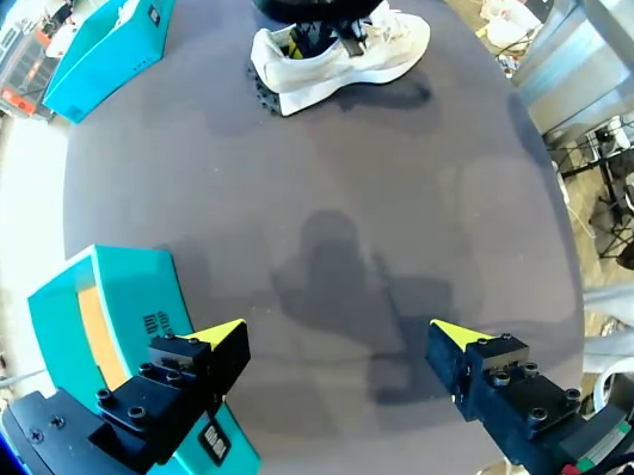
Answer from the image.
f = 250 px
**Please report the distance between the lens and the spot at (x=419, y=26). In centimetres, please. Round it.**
26 centimetres

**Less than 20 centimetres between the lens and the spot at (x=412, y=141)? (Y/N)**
N

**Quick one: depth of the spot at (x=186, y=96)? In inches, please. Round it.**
13 inches

